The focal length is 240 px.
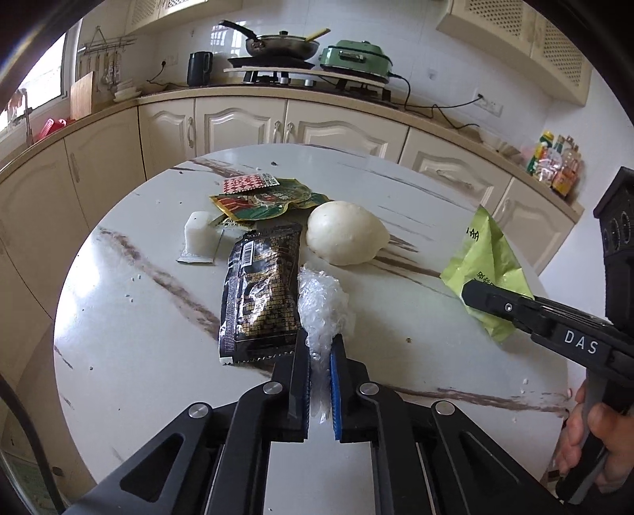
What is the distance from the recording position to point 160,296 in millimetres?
140

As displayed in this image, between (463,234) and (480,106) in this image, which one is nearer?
(463,234)

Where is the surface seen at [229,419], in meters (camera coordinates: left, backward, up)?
(0.028, -0.065, -0.045)

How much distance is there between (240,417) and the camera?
61 millimetres

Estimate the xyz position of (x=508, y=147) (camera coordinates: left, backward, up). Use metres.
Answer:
(-0.862, -0.750, 0.589)

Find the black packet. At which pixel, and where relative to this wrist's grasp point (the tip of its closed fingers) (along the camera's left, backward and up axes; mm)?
(263, 293), offset (28, 5, 27)

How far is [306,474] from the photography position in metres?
0.087

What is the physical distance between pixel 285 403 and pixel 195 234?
14.3cm

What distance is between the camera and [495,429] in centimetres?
10.6

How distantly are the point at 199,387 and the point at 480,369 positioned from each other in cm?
17.9

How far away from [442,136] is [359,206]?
0.661 m

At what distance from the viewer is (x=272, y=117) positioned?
2.303 feet

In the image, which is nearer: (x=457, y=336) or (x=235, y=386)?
(x=235, y=386)

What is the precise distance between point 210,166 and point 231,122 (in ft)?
2.093

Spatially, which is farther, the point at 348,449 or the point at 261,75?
the point at 261,75

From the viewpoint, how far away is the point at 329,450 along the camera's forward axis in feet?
0.319

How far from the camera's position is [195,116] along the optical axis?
73.6cm

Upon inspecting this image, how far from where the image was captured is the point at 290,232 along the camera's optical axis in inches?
6.50

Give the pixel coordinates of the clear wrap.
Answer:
[322,304]
